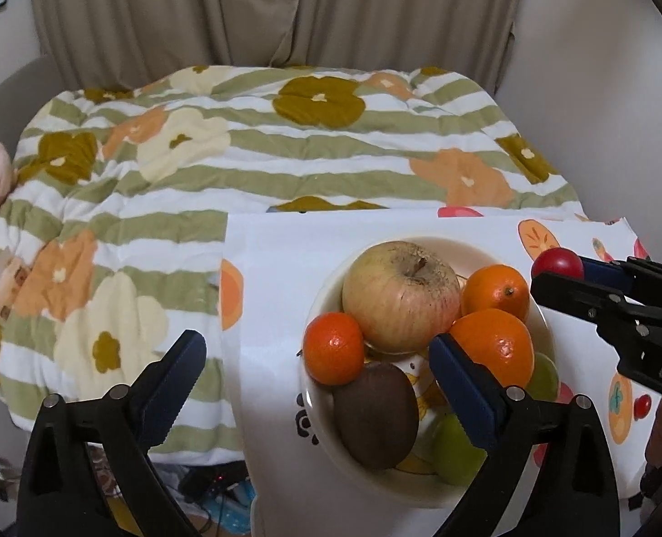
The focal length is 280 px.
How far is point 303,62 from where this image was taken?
2.927ft

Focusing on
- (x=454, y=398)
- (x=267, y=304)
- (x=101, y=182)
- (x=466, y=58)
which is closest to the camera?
(x=454, y=398)

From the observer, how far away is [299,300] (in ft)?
0.69

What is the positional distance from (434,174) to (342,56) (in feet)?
2.54

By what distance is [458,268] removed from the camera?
221mm

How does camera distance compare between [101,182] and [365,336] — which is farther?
[101,182]

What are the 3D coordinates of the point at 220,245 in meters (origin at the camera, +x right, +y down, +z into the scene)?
(-0.193, -0.040, 0.462)

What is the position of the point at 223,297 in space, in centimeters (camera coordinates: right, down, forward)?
(-8.1, 2.2, 20.0)

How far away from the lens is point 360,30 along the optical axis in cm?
83.4

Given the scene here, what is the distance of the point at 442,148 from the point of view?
65.0cm

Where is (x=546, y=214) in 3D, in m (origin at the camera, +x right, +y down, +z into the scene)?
(0.332, -0.078, 0.329)

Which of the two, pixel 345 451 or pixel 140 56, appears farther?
pixel 140 56

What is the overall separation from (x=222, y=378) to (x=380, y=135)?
25.51 inches

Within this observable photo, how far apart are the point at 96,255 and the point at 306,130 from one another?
1.882ft

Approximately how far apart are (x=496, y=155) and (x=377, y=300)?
75.6 centimetres

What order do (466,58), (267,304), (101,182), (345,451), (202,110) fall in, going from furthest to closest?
(466,58)
(202,110)
(101,182)
(267,304)
(345,451)

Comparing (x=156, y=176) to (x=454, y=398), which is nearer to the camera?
(x=454, y=398)

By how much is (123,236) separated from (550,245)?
727mm

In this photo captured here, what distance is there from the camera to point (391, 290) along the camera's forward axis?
0.14 meters

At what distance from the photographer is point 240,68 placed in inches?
29.77

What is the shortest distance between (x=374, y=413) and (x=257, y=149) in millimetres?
596

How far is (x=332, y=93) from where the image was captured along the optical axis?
693 mm

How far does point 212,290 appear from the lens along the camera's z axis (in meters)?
0.42
